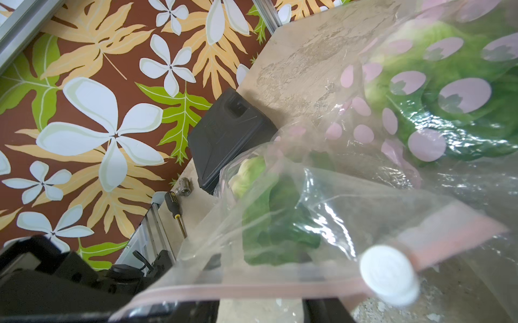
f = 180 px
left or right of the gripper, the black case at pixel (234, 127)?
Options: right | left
left
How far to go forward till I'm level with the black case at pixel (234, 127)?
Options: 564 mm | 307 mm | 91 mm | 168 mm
307 mm
